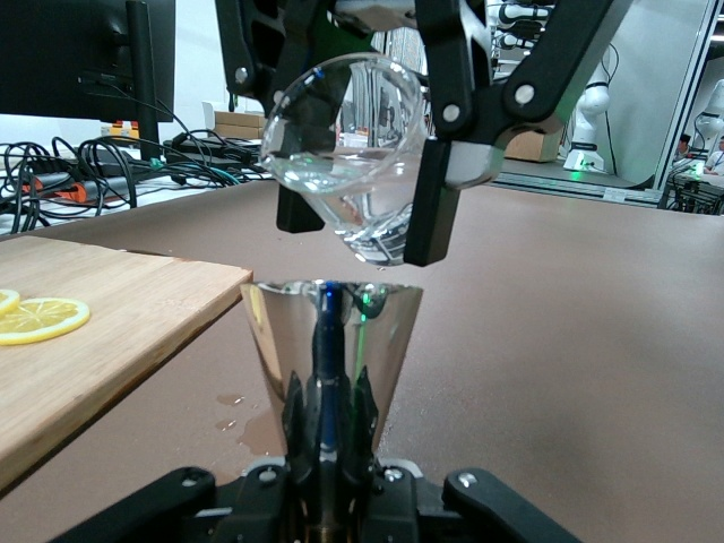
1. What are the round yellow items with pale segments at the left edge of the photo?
They are slices of lemon.
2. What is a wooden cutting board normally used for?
It is used as a surface for chopping and slicing food.
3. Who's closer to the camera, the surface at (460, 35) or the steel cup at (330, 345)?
The steel cup at (330, 345).
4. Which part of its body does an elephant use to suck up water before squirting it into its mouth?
An elephant uses its trunk.
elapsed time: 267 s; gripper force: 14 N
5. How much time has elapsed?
267 s
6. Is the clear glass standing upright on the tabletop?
No, it is being held tilted in the air by a gripper.
